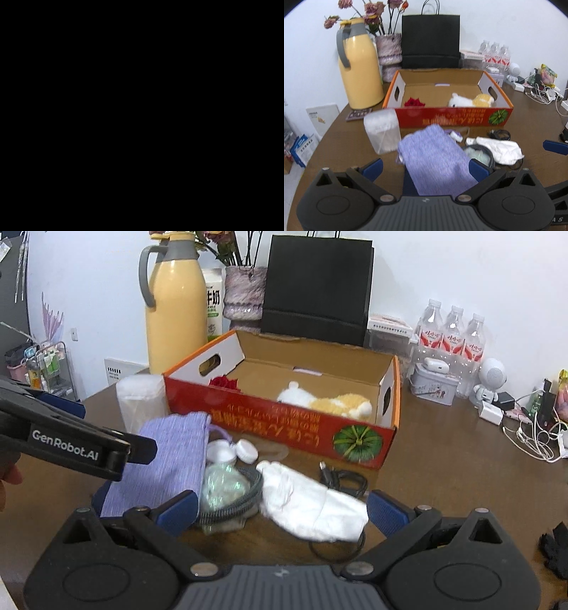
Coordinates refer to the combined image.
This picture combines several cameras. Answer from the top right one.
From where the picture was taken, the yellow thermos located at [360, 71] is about 33.9 cm away.
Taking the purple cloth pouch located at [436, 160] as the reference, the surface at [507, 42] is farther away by 31.0 cm.
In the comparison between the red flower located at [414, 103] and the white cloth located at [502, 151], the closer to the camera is the white cloth.
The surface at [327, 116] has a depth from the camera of 86.3 cm.
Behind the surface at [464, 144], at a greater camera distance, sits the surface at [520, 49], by 23.3 cm.
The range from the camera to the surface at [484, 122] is 32.1 cm.
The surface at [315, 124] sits 92.1 cm from the camera.
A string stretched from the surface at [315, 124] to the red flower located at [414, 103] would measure 116.3 cm.
